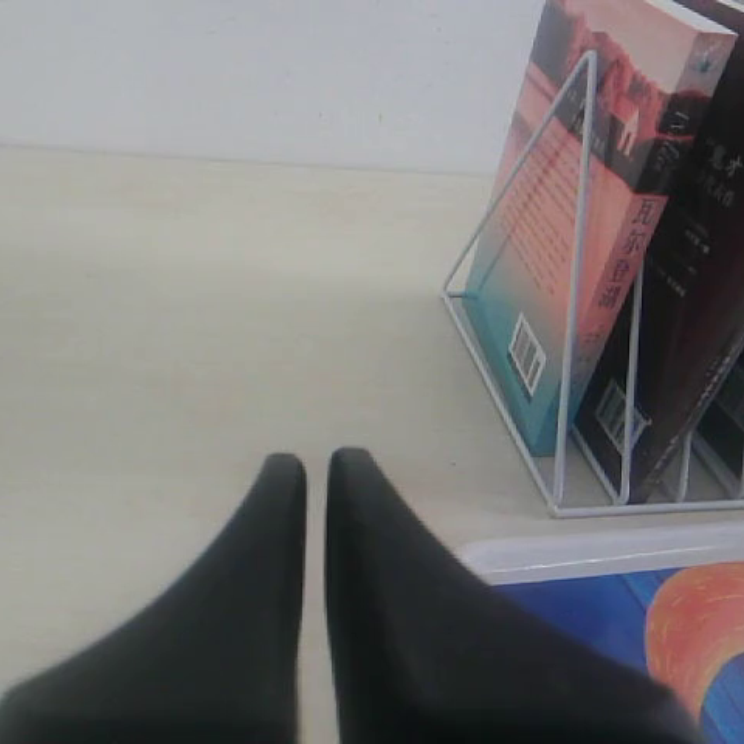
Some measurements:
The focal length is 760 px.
Q1. The blue book at (737, 634) closer than 20cm to the fingertips?
A1. Nope

Q2. How big is the sideways gap from the hand to the rack at (566, 312), and which way? Round it.
A2. Right by 12cm

Q3. Going 40cm along the direction the fingers point: short of the rack at (566, 312) still?
A3. Nope

